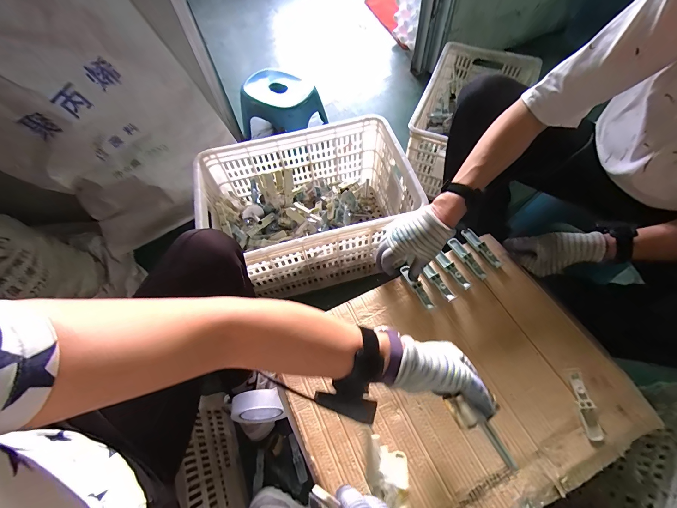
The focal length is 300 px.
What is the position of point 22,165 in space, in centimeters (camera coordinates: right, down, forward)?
(-85.2, -23.8, 81.2)

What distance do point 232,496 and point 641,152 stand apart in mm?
1006

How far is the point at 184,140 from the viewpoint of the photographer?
101.3 cm

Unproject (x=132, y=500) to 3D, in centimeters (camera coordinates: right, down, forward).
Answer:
(-23.1, 27.6, 33.7)

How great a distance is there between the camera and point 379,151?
0.88 meters

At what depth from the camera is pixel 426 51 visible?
122.9 centimetres

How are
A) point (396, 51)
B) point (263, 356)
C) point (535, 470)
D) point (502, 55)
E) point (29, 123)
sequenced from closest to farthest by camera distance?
point (263, 356), point (535, 470), point (29, 123), point (502, 55), point (396, 51)

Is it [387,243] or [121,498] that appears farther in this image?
[387,243]

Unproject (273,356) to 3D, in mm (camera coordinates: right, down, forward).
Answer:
(-67, 105, 308)

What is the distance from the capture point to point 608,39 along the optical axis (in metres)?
0.42

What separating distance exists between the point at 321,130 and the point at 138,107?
574 millimetres

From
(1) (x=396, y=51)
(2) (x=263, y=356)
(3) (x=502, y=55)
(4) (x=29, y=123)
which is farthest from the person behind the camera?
(1) (x=396, y=51)

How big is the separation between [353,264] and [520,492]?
0.55 m

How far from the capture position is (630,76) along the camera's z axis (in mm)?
442

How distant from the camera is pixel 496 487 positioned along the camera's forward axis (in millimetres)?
435

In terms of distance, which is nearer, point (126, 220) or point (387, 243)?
point (387, 243)

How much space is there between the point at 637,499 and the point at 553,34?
5.281 feet

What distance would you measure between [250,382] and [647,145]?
0.87 metres

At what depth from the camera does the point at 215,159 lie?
2.687 feet

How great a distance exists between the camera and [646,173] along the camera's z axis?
521mm

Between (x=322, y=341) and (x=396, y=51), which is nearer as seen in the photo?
(x=322, y=341)

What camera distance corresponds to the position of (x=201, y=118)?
97.6cm

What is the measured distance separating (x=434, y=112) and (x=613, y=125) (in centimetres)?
58.8
